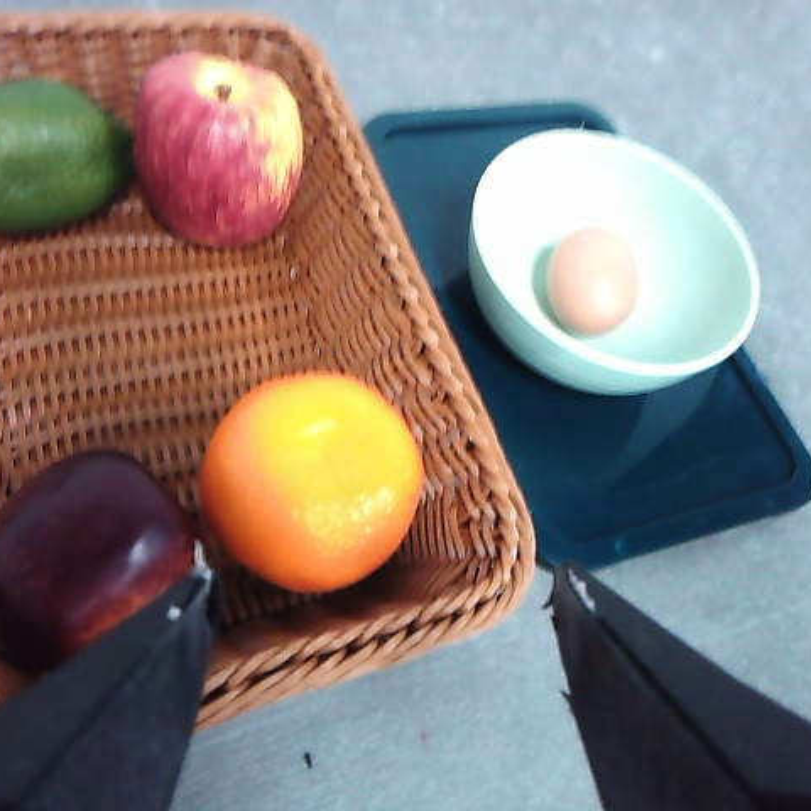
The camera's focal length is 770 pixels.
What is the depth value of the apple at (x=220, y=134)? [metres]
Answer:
Approximately 0.300 metres
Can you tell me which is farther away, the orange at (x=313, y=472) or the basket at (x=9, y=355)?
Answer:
The basket
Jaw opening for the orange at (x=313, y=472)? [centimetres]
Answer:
Approximately 7.3 centimetres
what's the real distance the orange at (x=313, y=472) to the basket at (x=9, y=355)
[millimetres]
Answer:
Approximately 147 millimetres
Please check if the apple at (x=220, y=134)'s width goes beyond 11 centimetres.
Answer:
No
